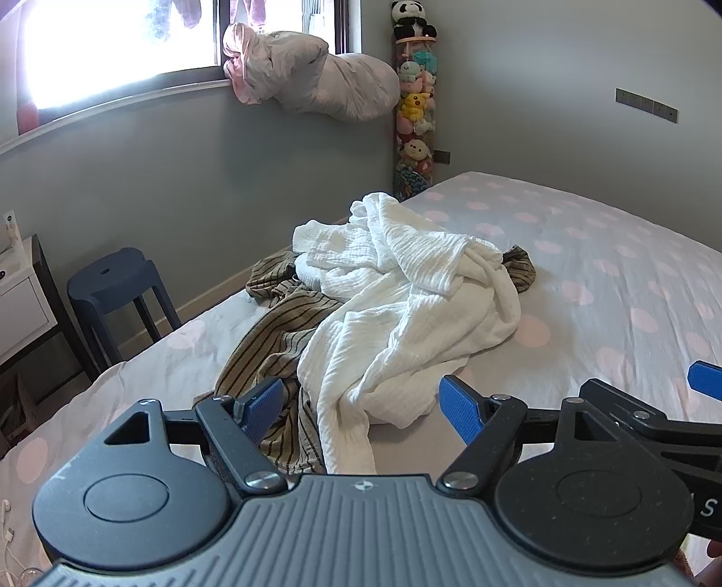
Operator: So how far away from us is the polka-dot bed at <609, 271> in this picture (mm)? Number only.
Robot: 594
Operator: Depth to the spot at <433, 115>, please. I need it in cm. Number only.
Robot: 201.2
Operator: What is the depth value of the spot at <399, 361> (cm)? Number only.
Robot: 33.7
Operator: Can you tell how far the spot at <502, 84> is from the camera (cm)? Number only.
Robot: 163.3
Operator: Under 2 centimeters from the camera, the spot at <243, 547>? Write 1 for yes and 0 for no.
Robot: 0
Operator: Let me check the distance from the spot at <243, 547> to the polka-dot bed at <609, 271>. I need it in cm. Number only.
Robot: 80.0
